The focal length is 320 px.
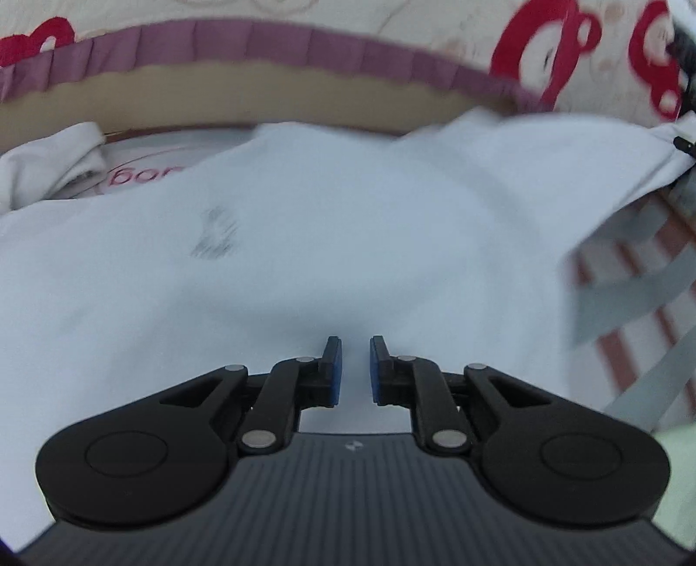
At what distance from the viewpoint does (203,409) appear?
69 millimetres

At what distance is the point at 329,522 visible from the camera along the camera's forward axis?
0.041 meters

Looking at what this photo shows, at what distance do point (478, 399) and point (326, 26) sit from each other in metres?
0.344

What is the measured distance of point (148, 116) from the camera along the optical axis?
287mm

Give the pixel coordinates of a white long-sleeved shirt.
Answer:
(304, 261)

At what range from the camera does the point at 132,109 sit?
0.273 metres

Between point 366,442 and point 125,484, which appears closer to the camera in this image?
point 125,484

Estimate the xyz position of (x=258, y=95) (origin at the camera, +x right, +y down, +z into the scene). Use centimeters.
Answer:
(-10.8, -20.1, 31.1)

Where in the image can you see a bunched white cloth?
(47,160)

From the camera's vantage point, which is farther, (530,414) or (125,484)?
(530,414)

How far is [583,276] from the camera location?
0.333 meters

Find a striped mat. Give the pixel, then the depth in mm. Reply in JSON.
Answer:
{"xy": [630, 283], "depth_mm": 371}

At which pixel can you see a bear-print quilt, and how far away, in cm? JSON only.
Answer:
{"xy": [543, 57], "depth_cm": 29.3}

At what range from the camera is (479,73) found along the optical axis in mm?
317

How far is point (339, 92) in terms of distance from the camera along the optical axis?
328 mm

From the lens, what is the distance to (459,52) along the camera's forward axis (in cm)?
29.4

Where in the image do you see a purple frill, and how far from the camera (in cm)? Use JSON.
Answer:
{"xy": [260, 39], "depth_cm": 25.6}

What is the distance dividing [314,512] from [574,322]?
1.098 ft

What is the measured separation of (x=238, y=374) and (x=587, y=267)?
0.435 m

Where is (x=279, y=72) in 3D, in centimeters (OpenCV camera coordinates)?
(-8.2, -21.9, 29.2)

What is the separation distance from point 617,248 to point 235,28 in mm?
639

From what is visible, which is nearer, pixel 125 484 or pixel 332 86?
pixel 125 484
